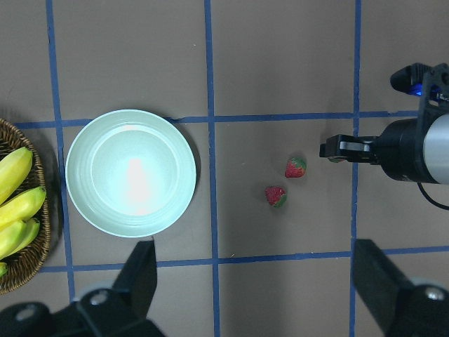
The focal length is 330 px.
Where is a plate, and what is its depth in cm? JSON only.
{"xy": [131, 171], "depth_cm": 51.8}
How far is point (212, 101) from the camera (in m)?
0.522
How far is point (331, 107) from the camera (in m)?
0.535
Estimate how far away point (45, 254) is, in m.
0.495
